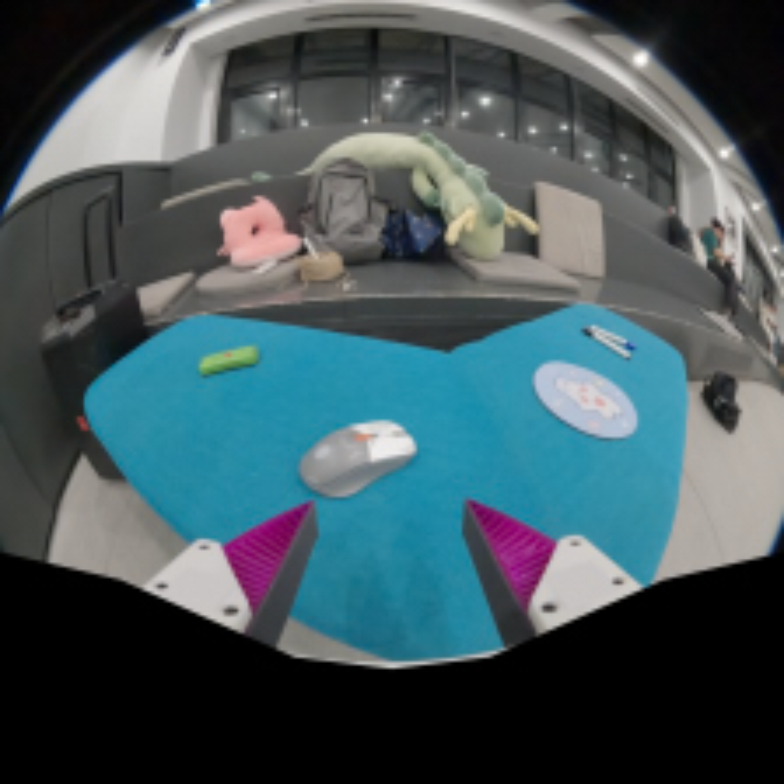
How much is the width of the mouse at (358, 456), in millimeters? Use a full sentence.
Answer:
In reality, the mouse at (358, 456) is 66 mm wide.
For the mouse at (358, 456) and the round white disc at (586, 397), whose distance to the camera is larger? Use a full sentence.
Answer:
Looking at the mouse at (358, 456) and the round white disc at (586, 397), the one further back is the round white disc.
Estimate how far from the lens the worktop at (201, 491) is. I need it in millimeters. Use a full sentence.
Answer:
In camera coordinates, the worktop at (201, 491) has a depth of 282 mm.
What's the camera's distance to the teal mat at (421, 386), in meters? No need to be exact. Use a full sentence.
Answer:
From the lens, the teal mat at (421, 386) is about 0.45 m away.
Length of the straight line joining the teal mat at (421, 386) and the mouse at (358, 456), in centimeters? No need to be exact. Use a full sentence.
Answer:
The distance from the teal mat at (421, 386) to the mouse at (358, 456) is 19 cm.
